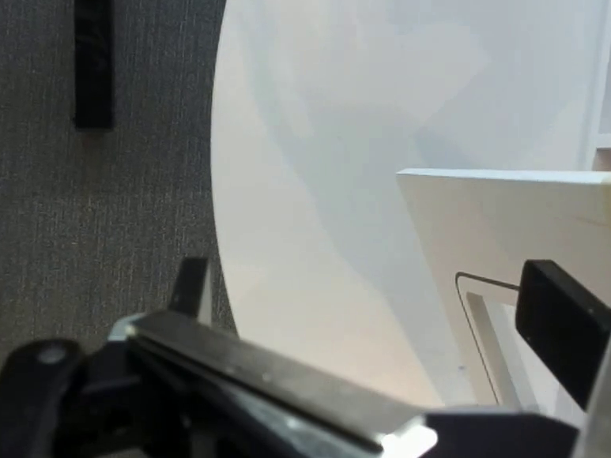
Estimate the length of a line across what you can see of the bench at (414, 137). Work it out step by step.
Real size ≈ 26.6 cm
Edges: (212, 99), (574, 167)
Size in pixels = √((574 − 212)² + (167 − 99)²) = 368 px
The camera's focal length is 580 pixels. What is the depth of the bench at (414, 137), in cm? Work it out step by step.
Depth = focal length × real size / size in pixels = 580 × 26.6 / 368 = 41.9 cm
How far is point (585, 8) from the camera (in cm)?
41.2
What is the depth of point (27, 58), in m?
1.120
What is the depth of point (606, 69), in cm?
38.5
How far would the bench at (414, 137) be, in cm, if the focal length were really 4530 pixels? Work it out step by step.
Depth = focal length × real size / size in pixels = 4530 × 26.6 / 368 = 327.4 cm
